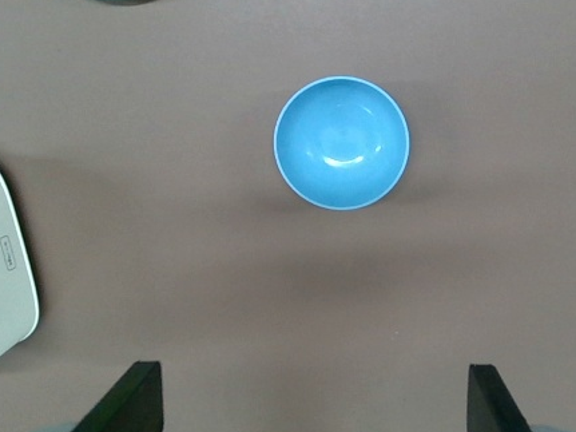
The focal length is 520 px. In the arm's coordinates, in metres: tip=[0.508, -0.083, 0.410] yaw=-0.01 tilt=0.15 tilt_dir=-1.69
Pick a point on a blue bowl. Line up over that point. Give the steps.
Blue bowl: at (341, 133)
Spot straight below the gripper: (346, 150)
Error right in the image ≈ -0.005 m
Error up in the image ≈ 0.019 m
Image right, in the arm's axes = (cos(yaw), sin(yaw)) = (cos(-0.01), sin(-0.01)) = (1.000, -0.010)
Image up, in the arm's axes = (-sin(yaw), cos(yaw)) = (0.010, 1.000)
Move = error right × image right + error up × image up = -0.005 × (1.000, -0.010) + 0.019 × (0.010, 1.000) = (-0.005, 0.019) m
Target = tip + move = (0.508, -0.083) + (-0.005, 0.019) = (0.503, -0.064) m
Length of the move = √((-0.005)² + 0.019²) = 0.01965 m
Already lined up (within 0.02 m)? 0.01965 < 0.02, so yes
